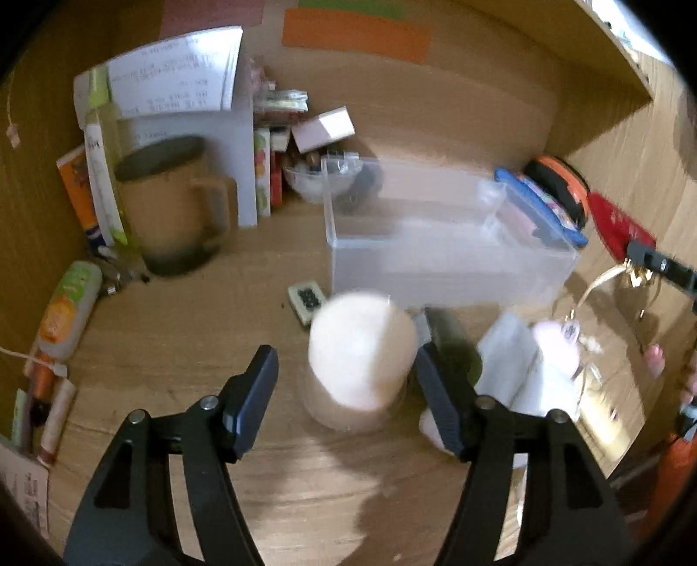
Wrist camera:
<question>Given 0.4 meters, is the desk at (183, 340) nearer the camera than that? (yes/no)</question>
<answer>Yes.</answer>
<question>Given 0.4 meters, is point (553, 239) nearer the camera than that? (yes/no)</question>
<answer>Yes.</answer>
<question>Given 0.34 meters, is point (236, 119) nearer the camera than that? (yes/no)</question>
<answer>Yes.</answer>
